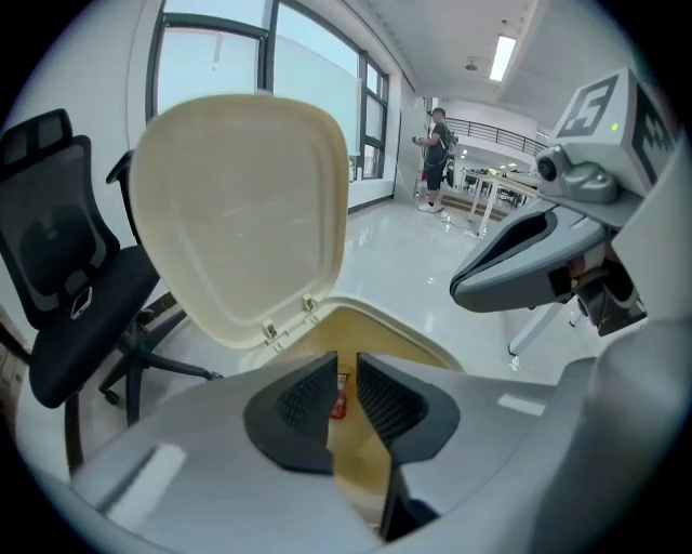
checking depth order, the point at (x=224, y=278) or the point at (x=357, y=136) nearer the camera?
=> the point at (x=224, y=278)
What's the distance to the person at (x=437, y=150) from the camera position in cm?
=> 185 centimetres
Which one is less deep in the scene, the point at (x=229, y=343) or the point at (x=284, y=347)?
=> the point at (x=229, y=343)
closest to cam between the point at (x=394, y=332) and the point at (x=425, y=242)?
=> the point at (x=394, y=332)
Estimate the real-world distance between the point at (x=357, y=136) and the person at (x=437, y=150). In cm, please.
=> 120 centimetres
how far apart the point at (x=284, y=347) and the point at (x=425, y=242)
In cm, please.
=> 155 centimetres
Estimate the distance from the camera to the point at (x=213, y=252). In cm, please.
=> 13 centimetres
